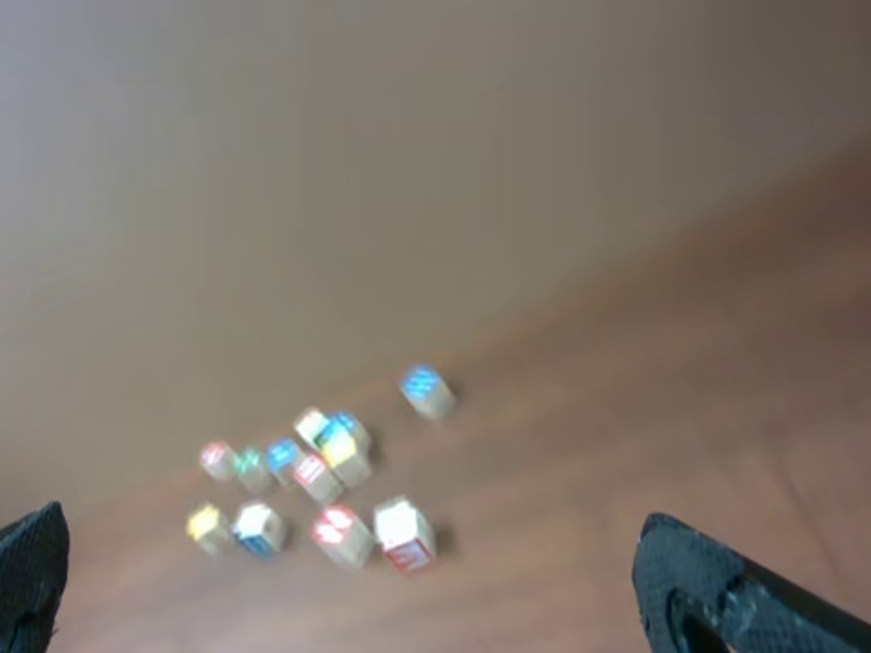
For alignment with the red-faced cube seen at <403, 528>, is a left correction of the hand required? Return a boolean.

false

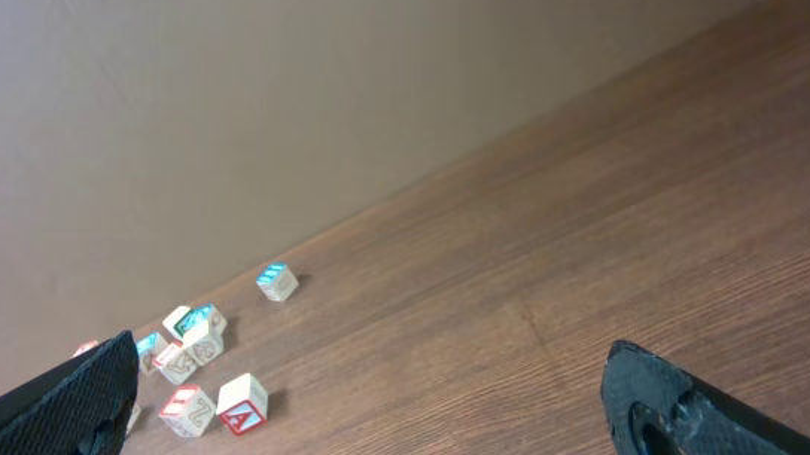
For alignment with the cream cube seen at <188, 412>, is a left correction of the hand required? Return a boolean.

true

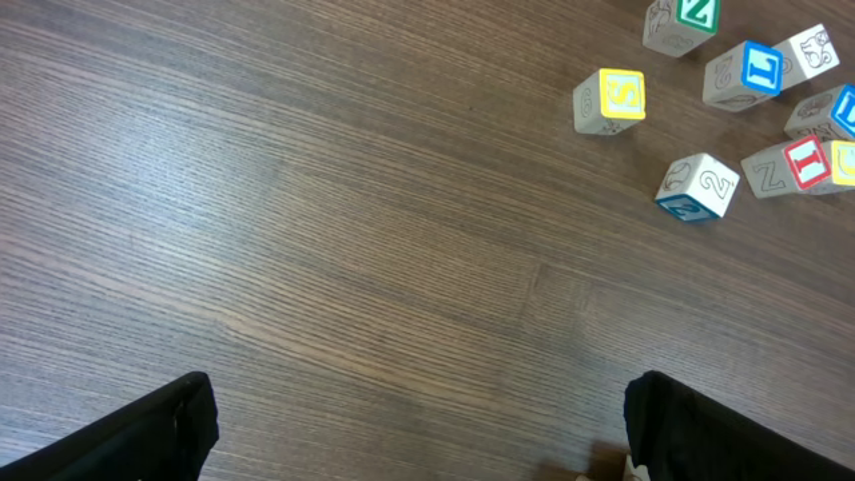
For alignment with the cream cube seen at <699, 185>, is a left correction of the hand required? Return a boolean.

false

